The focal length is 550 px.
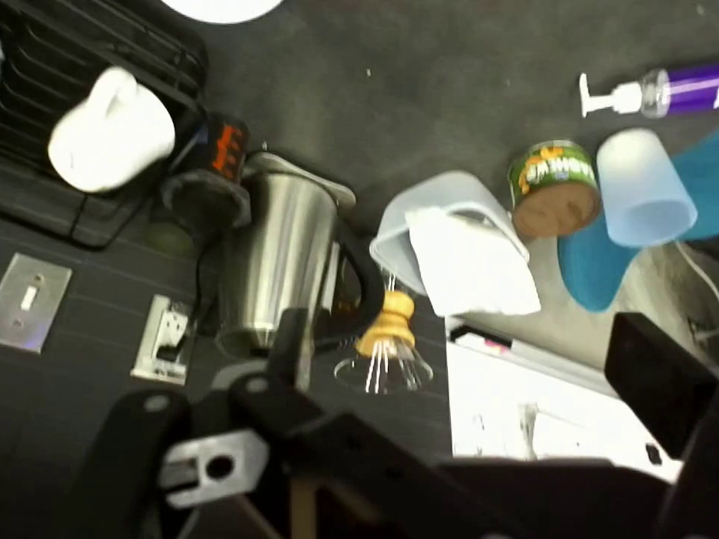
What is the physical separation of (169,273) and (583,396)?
114.7 cm

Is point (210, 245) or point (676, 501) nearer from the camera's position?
point (676, 501)

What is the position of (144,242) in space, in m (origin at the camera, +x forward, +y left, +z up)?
(0.767, 0.300, 0.038)

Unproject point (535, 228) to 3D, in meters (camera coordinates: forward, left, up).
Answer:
(0.733, -0.235, 0.055)

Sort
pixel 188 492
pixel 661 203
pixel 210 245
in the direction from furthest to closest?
pixel 210 245, pixel 661 203, pixel 188 492

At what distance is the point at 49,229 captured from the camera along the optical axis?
695 millimetres

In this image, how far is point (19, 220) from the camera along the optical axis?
0.68 metres

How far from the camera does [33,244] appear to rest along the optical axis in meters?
0.68

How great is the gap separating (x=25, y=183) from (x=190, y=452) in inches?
28.80

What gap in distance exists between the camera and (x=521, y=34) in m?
0.55

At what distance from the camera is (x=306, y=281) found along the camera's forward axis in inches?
27.90

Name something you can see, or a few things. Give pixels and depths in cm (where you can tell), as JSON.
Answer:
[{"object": "glass coffee maker", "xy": [396, 319]}, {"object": "can", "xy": [556, 168], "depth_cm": 66.2}, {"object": "plastic tub", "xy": [429, 190], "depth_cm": 73.5}, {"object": "purple bottle", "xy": [711, 87], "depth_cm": 56.8}, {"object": "steel kettle", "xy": [287, 239], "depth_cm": 71.3}, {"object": "dish rack", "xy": [65, 67], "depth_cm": 56.8}]

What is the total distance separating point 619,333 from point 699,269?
152.6 cm

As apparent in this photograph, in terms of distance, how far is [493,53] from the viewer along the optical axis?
0.57m

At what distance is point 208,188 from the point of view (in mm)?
644

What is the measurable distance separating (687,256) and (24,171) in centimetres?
151.3

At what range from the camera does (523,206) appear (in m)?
0.69

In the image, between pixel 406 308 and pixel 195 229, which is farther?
pixel 406 308
